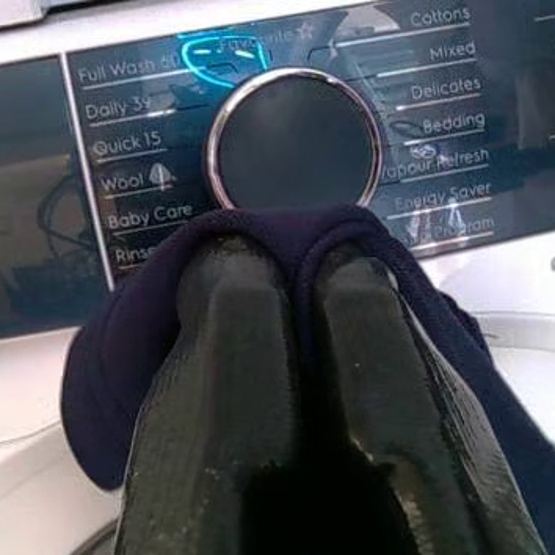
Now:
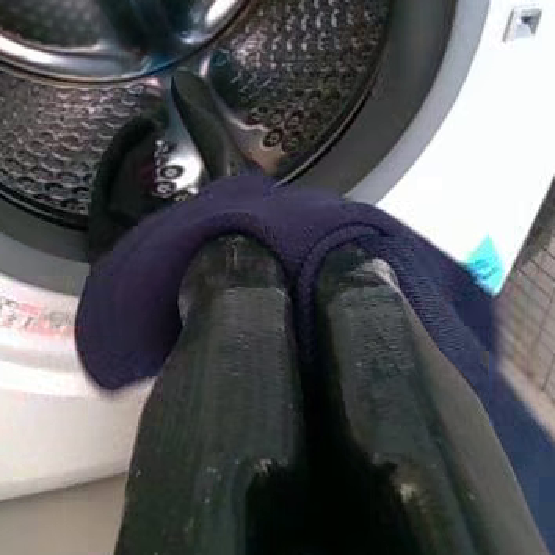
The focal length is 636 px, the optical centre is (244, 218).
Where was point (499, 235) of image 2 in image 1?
out of view
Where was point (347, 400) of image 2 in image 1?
on the gripper
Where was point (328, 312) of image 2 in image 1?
on the gripper
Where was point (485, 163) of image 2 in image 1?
out of view
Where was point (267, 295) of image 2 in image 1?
on the gripper
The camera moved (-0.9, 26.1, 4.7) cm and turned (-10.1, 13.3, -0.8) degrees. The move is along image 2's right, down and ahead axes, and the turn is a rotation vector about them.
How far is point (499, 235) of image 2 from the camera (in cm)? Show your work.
In image 1: out of view, so can't triangulate
Estimated depth ≈ 50.6 cm
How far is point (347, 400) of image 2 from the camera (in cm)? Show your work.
In image 1: it moves with the camera, so can't triangulate
Estimated depth ≈ 6.1 cm
